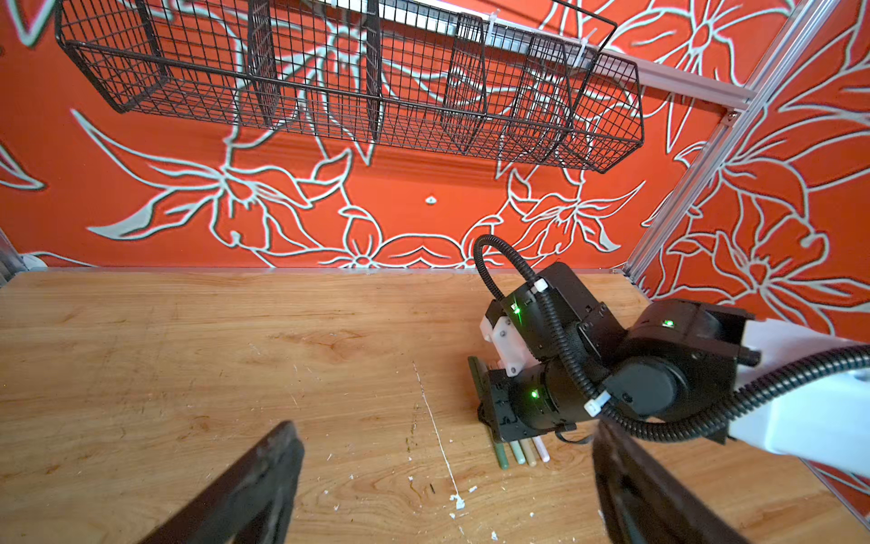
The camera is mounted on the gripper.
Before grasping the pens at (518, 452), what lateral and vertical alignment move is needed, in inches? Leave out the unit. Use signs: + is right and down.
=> [3.8, 11.0]
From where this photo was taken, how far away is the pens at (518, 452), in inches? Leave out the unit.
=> 14.9
